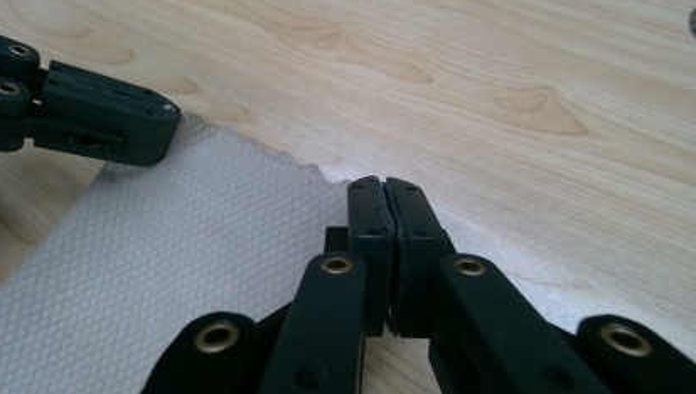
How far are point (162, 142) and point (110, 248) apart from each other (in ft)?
0.139

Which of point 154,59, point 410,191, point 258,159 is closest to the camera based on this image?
point 410,191

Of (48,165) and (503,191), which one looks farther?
(48,165)

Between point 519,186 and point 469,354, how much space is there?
3.79 inches

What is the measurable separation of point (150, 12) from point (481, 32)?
0.612ft

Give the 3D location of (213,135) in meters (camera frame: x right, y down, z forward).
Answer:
(-0.055, -0.025, 0.151)

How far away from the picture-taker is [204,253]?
12.4 cm

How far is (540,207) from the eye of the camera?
0.133m

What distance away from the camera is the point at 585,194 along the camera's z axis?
13.3 centimetres

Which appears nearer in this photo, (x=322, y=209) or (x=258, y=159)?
(x=322, y=209)

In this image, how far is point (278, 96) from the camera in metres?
0.172

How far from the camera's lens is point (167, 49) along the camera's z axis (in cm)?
19.7

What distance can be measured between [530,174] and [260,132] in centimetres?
11.3

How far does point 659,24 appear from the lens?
170 mm

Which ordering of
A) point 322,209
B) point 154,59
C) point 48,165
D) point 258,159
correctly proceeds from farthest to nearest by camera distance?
1. point 154,59
2. point 48,165
3. point 258,159
4. point 322,209

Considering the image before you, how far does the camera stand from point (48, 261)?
126 mm

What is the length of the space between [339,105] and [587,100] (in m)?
0.106

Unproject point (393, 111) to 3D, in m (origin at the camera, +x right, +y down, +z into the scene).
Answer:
(0.020, -0.037, 0.161)

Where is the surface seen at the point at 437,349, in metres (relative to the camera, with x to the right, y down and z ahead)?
(0.018, 0.031, 0.074)

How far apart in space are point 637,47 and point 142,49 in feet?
0.809

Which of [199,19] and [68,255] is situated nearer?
[68,255]

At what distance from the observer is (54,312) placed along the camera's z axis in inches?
4.50

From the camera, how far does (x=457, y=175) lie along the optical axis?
14.3 cm
